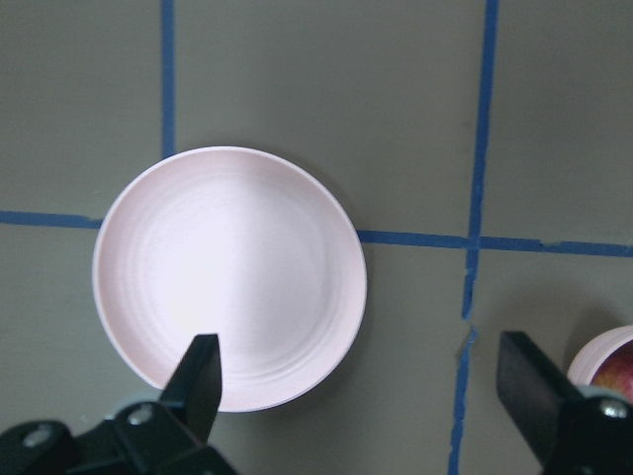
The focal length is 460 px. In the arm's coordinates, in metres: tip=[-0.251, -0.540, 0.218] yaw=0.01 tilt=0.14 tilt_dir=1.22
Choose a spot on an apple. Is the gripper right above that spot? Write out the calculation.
Apple: at (614, 375)
Going straight down, the gripper lands at: (333, 266)
Offset right in the picture ≈ 0.206 m
Offset up in the picture ≈ -0.080 m
Picture right, in the arm's axes = (cos(yaw), sin(yaw)) = (cos(0.01), sin(0.01)) = (1.000, 0.010)
Picture up, in the arm's axes = (-sin(yaw), cos(yaw)) = (-0.010, 1.000)
Move = offset right · picture right + offset up · picture up = 0.206 · (1.000, 0.010) + (-0.080) · (-0.010, 1.000) = (0.207, -0.078) m
Goal = tip + move = (-0.251, -0.540) + (0.207, -0.078) = (-0.044, -0.618) m
Length of the move = √(0.207² + (-0.078)²) = 0.221 m
Lined up (within 0.02 m)? 0.221 ≥ 0.02, so no
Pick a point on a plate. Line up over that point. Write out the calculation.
Plate: at (225, 241)
Going straight down, the gripper lands at: (333, 266)
Offset right in the picture ≈ -0.083 m
Offset up in the picture ≈ 0.020 m
Picture right, in the arm's axes = (cos(yaw), sin(yaw)) = (cos(0.01), sin(0.01)) = (1.000, 0.010)
Picture up, in the arm's axes = (-sin(yaw), cos(yaw)) = (-0.010, 1.000)
Move = offset right · picture right + offset up · picture up = -0.083 · (1.000, 0.010) + 0.020 · (-0.010, 1.000) = (-0.083, 0.019) m
Goal = tip + move = (-0.251, -0.540) + (-0.083, 0.019) = (-0.334, -0.521) m
Length of the move = √((-0.083)² + 0.019²) = 0.085 m
Lined up already (within 0.02 m)? 0.085 ≥ 0.02, so no
